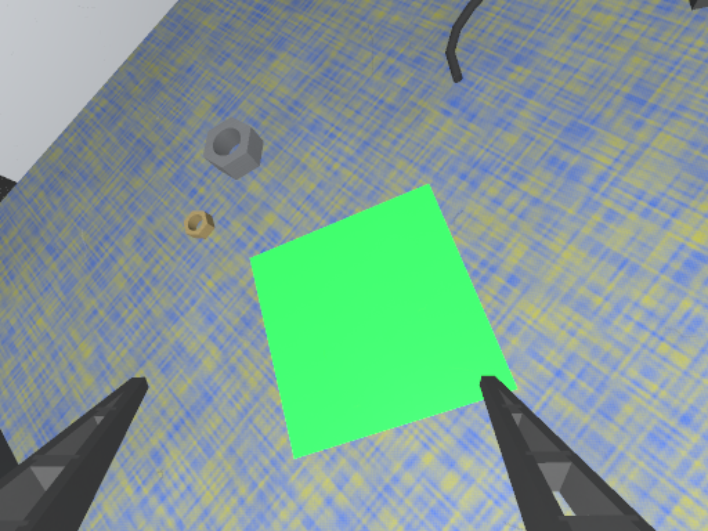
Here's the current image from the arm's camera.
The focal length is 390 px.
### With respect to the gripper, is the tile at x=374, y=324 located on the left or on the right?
right

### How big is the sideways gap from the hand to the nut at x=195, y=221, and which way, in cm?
left by 7.0 cm

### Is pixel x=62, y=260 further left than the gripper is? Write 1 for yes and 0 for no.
1

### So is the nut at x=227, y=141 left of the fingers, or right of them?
left

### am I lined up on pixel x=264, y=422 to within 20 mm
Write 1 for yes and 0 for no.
0

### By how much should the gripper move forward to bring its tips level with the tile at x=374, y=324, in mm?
approx. 38 mm

